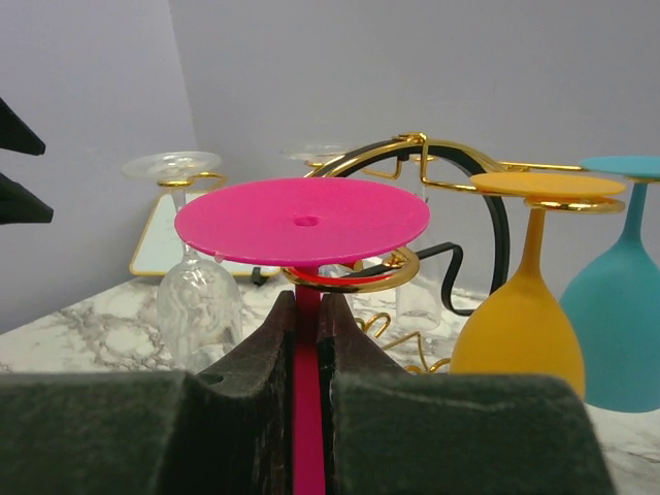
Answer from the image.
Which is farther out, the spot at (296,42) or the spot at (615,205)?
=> the spot at (296,42)
